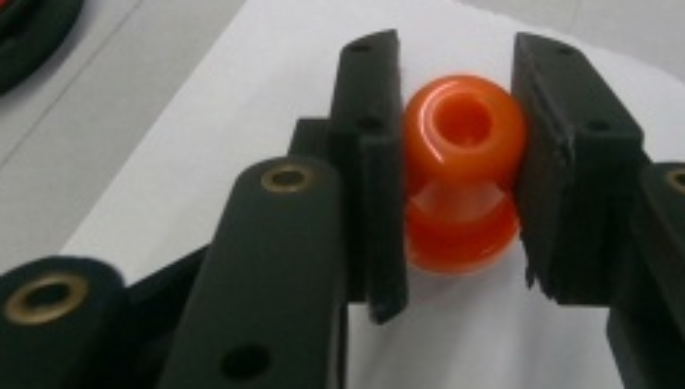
Is the distance from the camera to pixel (53, 303) smaller than the distance from the camera to pixel (483, 338)? (yes/no)
Answer: yes
Can you measure pixel (634, 344) to pixel (491, 74)? (Unit: metres)
Answer: 0.078 metres
What depth would a depth sensor at the camera report for pixel (158, 341)? (Unit: metres)
Answer: 0.072 metres
Is pixel (634, 344) more in the foreground than pixel (491, 74)? (yes/no)
Answer: yes
How far away does pixel (314, 175) sit from the point where this was shot? (Unit: metres)
Answer: 0.076 metres
Estimate the camera's range to pixel (288, 320). (Unit: metres)
Answer: 0.057 metres
